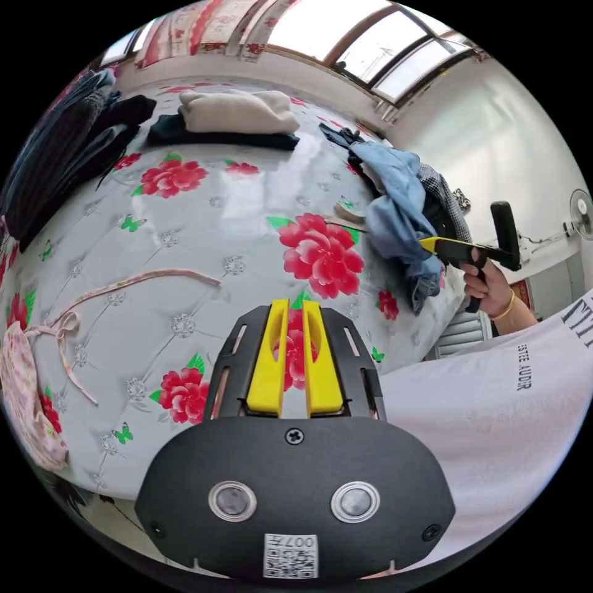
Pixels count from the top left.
Of the two, the point at (341, 159) and the point at (239, 286), the one nearest the camera is the point at (239, 286).
A string stretched from the point at (445, 264) to the point at (217, 223) would measure 0.973 m.
The camera is separated from the point at (445, 233) by 0.560 m.
The depth of the point at (248, 214) is 0.288 m.
In this image, the depth of the point at (445, 264) is roughly 0.679 m.
Between the point at (217, 223) and the point at (333, 410), the one lying at greater depth is the point at (217, 223).
